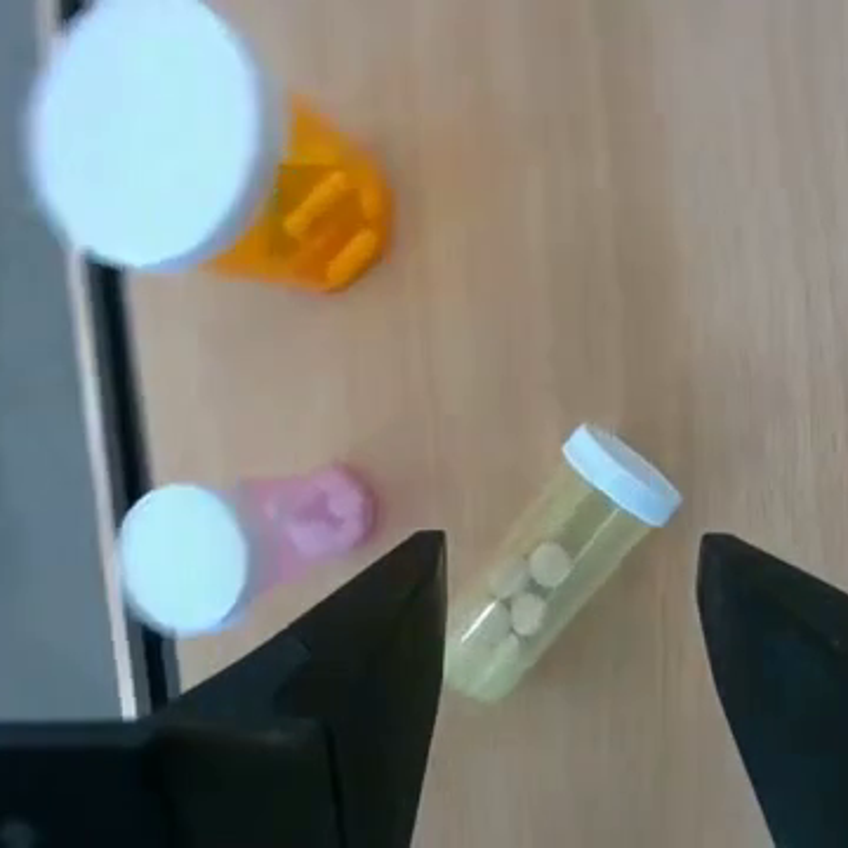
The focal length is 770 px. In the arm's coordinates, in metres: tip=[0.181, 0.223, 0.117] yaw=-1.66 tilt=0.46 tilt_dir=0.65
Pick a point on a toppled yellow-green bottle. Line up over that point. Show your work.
Toppled yellow-green bottle: pixel (554, 564)
Where the gripper would land: (631, 521)
Gap right in the picture ≈ -0.022 m
Gap up in the picture ≈ -0.014 m
Picture right, in the arm's axes = (cos(yaw), sin(yaw)) = (cos(-1.66), sin(-1.66)) = (-0.089, -0.996)
Picture up, in the arm's axes = (-sin(yaw), cos(yaw)) = (0.996, -0.089)
Move = gap right × picture right + gap up × picture up = -0.022 × (-0.089, -0.996) + (-0.014) × (0.996, -0.089) = (-0.012, 0.023) m
Target = tip + move = (0.181, 0.223) + (-0.012, 0.023) = (0.169, 0.246) m
Length of the move = √((-0.012)² + 0.023²) = 0.026 m
Lined up already (within 0.02 m)? 0.026 ≥ 0.02, so no
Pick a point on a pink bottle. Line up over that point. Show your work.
Pink bottle: pixel (239, 538)
Where the gripper would land: (631, 521)
Gap right in the picture ≈ -0.059 m
Gap up in the picture ≈ 0.001 m
Picture right, in the arm's axes = (cos(yaw), sin(yaw)) = (cos(-1.66), sin(-1.66)) = (-0.089, -0.996)
Picture up, in the arm's axes = (-sin(yaw), cos(yaw)) = (0.996, -0.089)
Move = gap right × picture right + gap up × picture up = -0.059 × (-0.089, -0.996) + 0.001 × (0.996, -0.089) = (0.006, 0.059) m
Target = tip + move = (0.181, 0.223) + (0.006, 0.059) = (0.187, 0.282) m
Length of the move = √(0.006² + 0.059²) = 0.059 m
Lined up already (within 0.02 m)? 0.059 ≥ 0.02, so no
